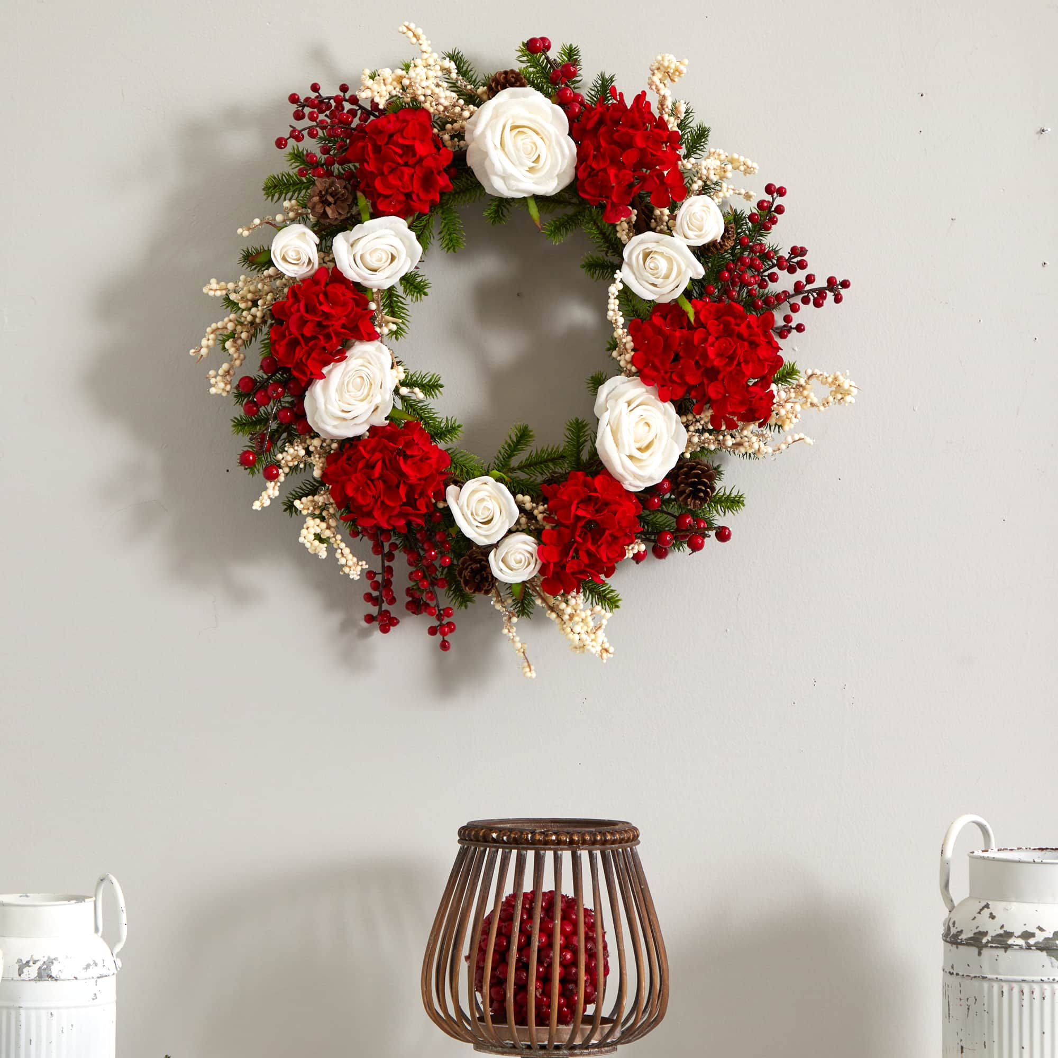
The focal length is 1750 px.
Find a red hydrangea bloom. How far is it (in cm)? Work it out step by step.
Pixel: (710, 358)
Endpoints: (628, 326), (770, 383)
Size in the image = √((770 - 628)² + (383 - 326)²) = 153 px
Real size ≈ 14.3 cm
Depth = focal length × real size / size in the image = 1750 × 14.3 / 153 = 163.6 cm
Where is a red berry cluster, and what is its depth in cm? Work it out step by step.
Pixel: (766, 268)
Endpoints: (747, 216), (804, 329)
Size in the image = √((804 - 747)² + (329 - 216)²) = 127 px
Real size ≈ 12.2 cm
Depth = focal length × real size / size in the image = 1750 × 12.2 / 127 = 168.1 cm
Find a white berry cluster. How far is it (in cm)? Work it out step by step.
Pixel: (423, 87)
Endpoints: (387, 66), (466, 119)
Size in the image = √((466 - 387)² + (119 - 66)²) = 95 px
Real size ≈ 9.0 cm
Depth = focal length × real size / size in the image = 1750 × 9.0 / 95 = 165.8 cm
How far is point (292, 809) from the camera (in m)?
1.71
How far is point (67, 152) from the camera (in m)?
1.75
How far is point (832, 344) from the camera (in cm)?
175.6
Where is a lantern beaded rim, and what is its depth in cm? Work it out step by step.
Pixel: (550, 832)
Endpoints: (459, 832), (637, 835)
Size in the image = √((637 - 459)² + (835 - 832)²) = 178 px
Real size ≈ 15.5 cm
Depth = focal length × real size / size in the image = 1750 × 15.5 / 178 = 152.4 cm
